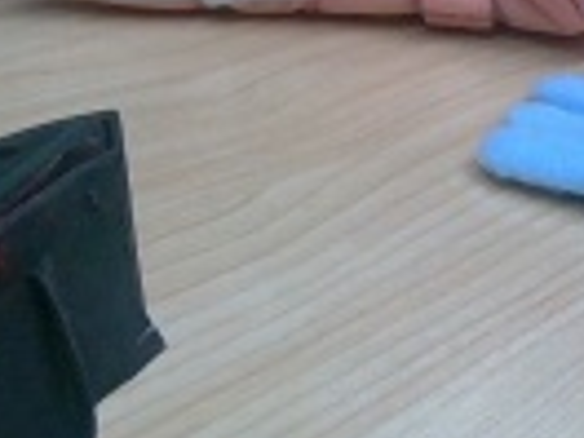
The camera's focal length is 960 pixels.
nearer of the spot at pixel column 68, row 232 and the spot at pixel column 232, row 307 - the spot at pixel column 68, row 232
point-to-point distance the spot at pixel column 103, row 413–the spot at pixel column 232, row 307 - 0.033 m
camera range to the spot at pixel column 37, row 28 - 0.321 m
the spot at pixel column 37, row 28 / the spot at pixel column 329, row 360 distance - 0.179 m
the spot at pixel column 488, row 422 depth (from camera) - 0.173 m
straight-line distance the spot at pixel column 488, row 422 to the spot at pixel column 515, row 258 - 0.048 m
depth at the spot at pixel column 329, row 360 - 0.190 m
